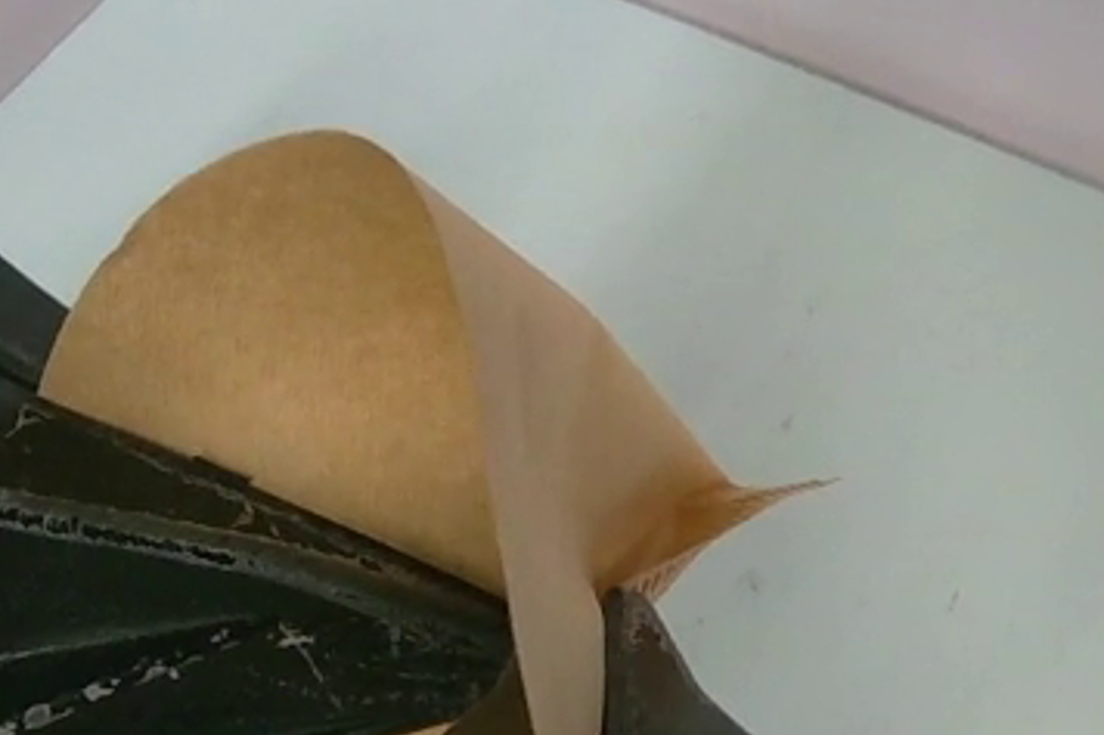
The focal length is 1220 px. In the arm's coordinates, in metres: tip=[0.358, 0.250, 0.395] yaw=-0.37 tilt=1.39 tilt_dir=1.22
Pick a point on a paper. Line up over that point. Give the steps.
Paper: at (302, 324)
Spot straight below the gripper: (599, 615)
Offset right in the picture ≈ -0.026 m
Offset up in the picture ≈ 0.017 m
Picture right, in the arm's axes = (cos(yaw), sin(yaw)) = (cos(-0.37), sin(-0.37)) = (0.932, -0.362)
Picture up, in the arm's axes = (-sin(yaw), cos(yaw)) = (0.362, 0.932)
Move = offset right * picture right + offset up * picture up = -0.026 * (0.932, -0.362) + 0.017 * (0.362, 0.932) = (-0.018, 0.025) m
Goal = tip + move = (0.358, 0.250) + (-0.018, 0.025) = (0.340, 0.275) m
Distance to move = sqrt((-0.018)^2 + 0.025^2) = 0.031 m
Lined up before moving (within 0.02 m)? 0.031 >= 0.02, so no
